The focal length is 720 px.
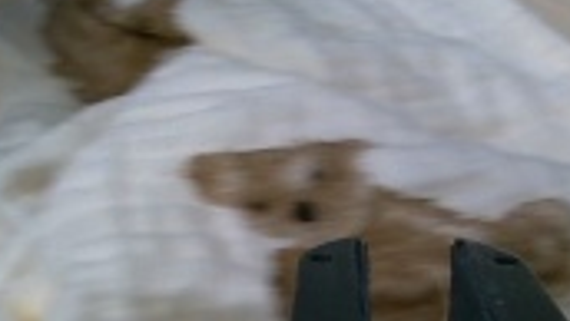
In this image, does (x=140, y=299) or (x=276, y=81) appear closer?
(x=140, y=299)

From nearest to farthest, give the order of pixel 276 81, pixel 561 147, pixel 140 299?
pixel 140 299 < pixel 276 81 < pixel 561 147

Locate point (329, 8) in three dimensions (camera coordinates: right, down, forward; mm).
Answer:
(15, -48, 238)

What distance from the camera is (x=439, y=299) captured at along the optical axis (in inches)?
4.96

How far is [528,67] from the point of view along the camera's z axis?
210 millimetres

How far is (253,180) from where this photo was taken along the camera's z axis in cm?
14.7

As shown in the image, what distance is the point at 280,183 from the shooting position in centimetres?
14.4

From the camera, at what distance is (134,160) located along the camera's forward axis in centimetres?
15.2

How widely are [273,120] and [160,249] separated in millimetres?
40

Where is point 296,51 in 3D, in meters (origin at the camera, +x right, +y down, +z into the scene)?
(0.004, -0.028, 0.195)

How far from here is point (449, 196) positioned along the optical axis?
13.0 centimetres

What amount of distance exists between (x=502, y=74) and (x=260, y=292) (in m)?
0.114

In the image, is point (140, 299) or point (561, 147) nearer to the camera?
point (140, 299)

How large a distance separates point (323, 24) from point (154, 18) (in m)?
0.052

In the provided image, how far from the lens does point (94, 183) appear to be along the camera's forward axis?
151 millimetres

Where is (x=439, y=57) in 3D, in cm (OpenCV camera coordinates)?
(4.5, -3.0, 21.3)

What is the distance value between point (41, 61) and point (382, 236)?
0.524 feet

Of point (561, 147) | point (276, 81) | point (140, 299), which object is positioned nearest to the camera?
point (140, 299)

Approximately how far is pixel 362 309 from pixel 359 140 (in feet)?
0.233

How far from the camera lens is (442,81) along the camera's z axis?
0.208 m

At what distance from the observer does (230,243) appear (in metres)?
0.135

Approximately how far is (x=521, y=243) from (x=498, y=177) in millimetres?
14
